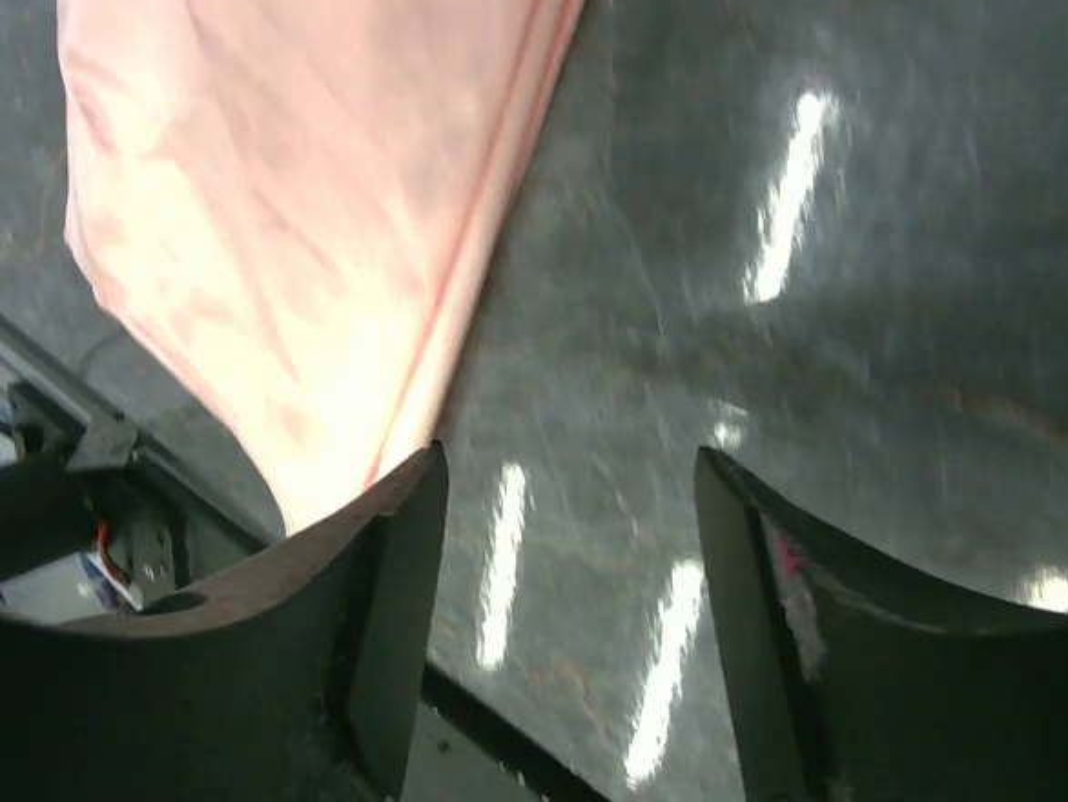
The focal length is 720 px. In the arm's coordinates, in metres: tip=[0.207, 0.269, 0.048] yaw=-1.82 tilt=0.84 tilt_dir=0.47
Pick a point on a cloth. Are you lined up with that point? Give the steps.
Cloth: at (305, 108)
Spot straight below the gripper: (657, 418)
Gap right in the picture ≈ -0.126 m
Gap up in the picture ≈ 0.079 m
Picture right, in the arm's axes = (cos(yaw), sin(yaw)) = (cos(-1.82), sin(-1.82)) = (-0.247, -0.969)
Picture up, in the arm's axes = (-sin(yaw), cos(yaw)) = (0.969, -0.247)
Move = gap right × picture right + gap up × picture up = -0.126 × (-0.247, -0.969) + 0.079 × (0.969, -0.247) = (0.108, 0.103) m
New position = tip + move = (0.207, 0.269) + (0.108, 0.103) = (0.315, 0.372) m
Length of the move = √(0.108² + 0.103²) = 0.149 m
Lined up (within 0.02 m)? 0.149 ≥ 0.02, so no
